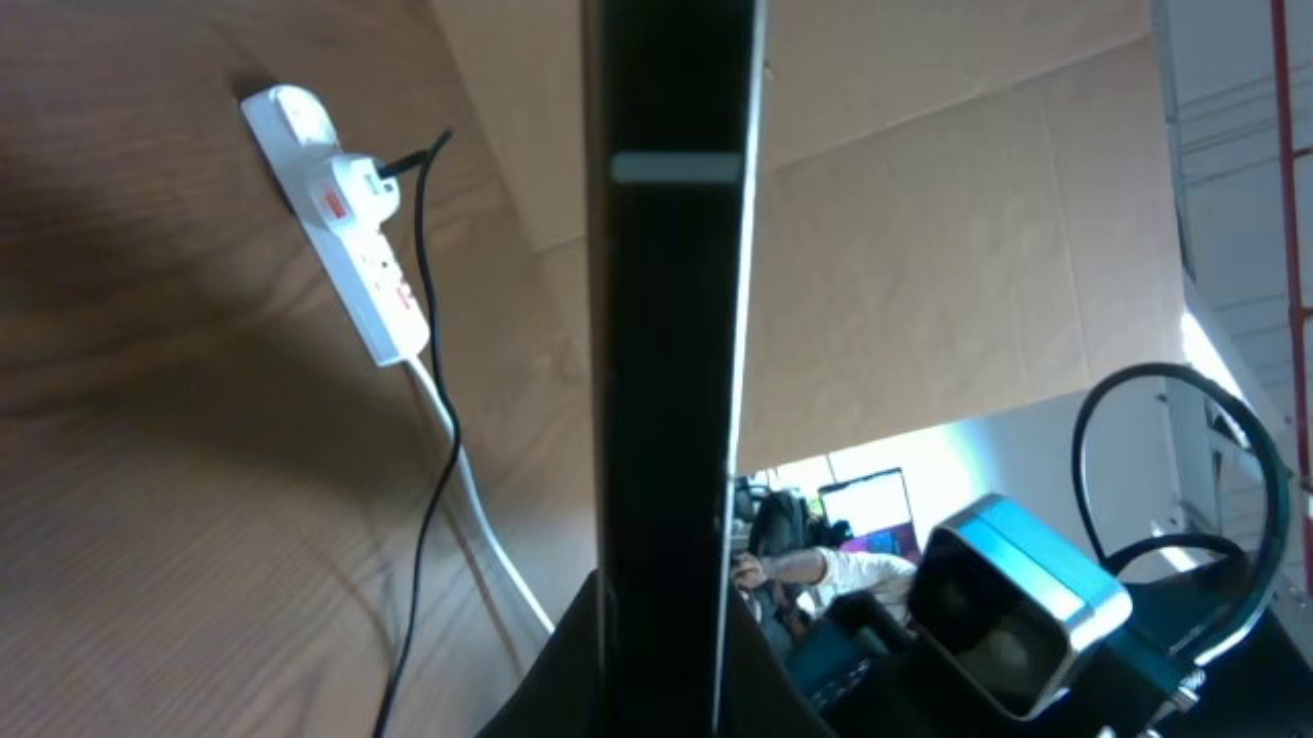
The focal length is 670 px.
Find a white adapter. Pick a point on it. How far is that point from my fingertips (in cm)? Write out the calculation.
Where the fingertips would meet: at (655, 606), depth ~ 9.5 cm
White adapter: at (343, 201), depth ~ 45.2 cm
Forward = object depth - fingertip depth = 45.2 - 9.5 = 35.7 cm
Right of the fingertips ~ -21.6 cm
Down from the fingertips ~ -14.8 cm
Straight-line distance = sqrt(forward**2 + right**2 + down**2) = sqrt(35.7**2 + (-21.6)**2 + (-14.8)**2) = 44.3 cm
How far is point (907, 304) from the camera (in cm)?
88.6
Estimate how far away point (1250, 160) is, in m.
2.62
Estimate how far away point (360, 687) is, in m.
0.40
